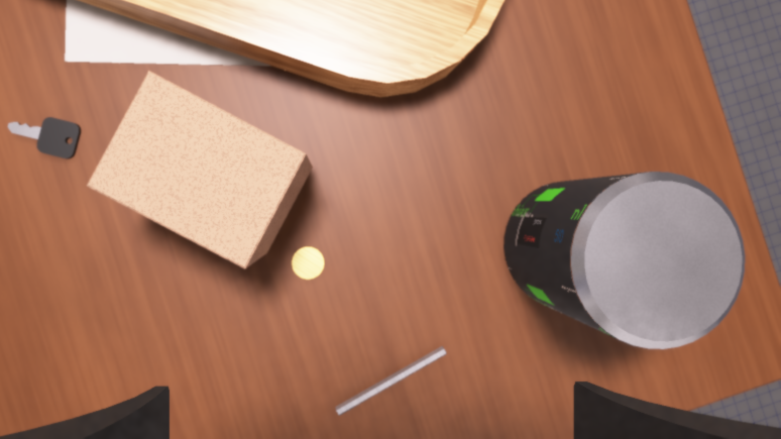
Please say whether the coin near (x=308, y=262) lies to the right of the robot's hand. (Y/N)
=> N
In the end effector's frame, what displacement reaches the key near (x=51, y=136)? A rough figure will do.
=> 17 centimeters left; 9 centimeters up; 21 centimeters forward
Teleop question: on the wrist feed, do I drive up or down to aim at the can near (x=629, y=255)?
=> up
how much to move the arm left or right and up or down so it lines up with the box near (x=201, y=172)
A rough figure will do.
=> 7 centimeters left; 6 centimeters up
